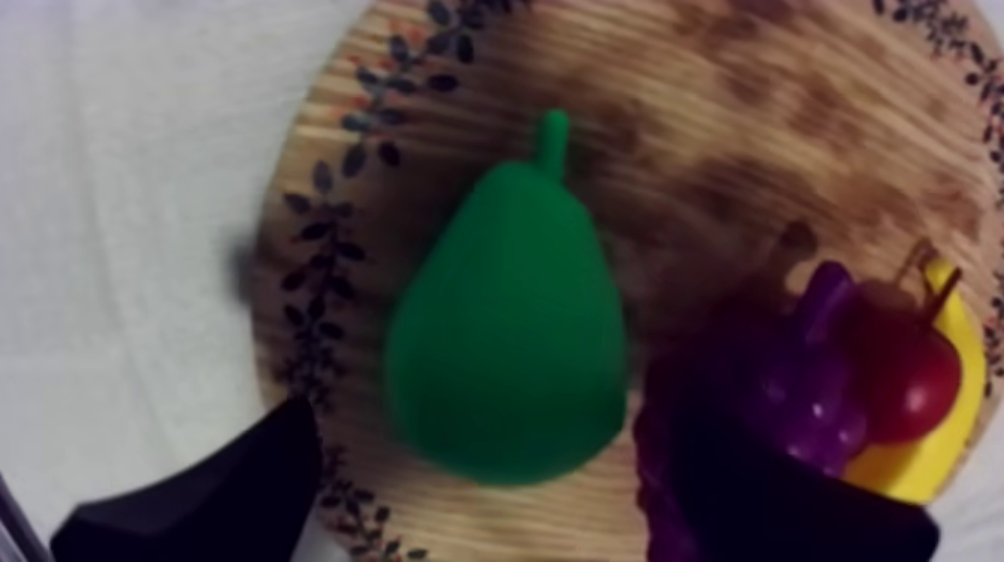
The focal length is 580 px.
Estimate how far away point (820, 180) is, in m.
0.16
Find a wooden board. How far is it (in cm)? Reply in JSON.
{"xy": [747, 133], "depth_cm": 15.8}
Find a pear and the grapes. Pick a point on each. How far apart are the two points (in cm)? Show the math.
Pear: at (510, 337), depth ≈ 12.5 cm
Grapes: at (807, 390), depth ≈ 13.6 cm
Difference across the image ≈ 7.9 cm
Depth difference = 13.6 - 12.5 = 1.1 cm
Straight-line distance = √(difference across the image² + depth difference²) = √(7.9² + 1.1²) = 8.0 cm
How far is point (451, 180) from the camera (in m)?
0.15
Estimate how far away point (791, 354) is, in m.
0.14
